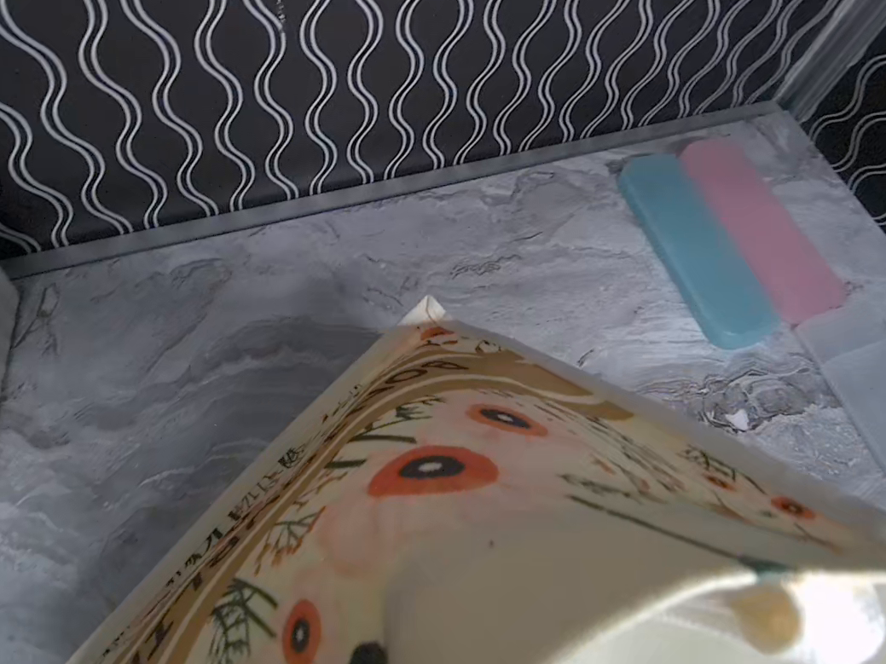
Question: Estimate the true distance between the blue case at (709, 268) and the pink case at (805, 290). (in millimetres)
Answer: Around 103 mm

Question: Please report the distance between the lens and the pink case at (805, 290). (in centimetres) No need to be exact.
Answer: Around 58 cm

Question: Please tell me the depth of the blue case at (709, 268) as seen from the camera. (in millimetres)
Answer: Around 578 mm

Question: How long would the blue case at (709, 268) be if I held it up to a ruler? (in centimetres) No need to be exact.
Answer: Around 22 cm

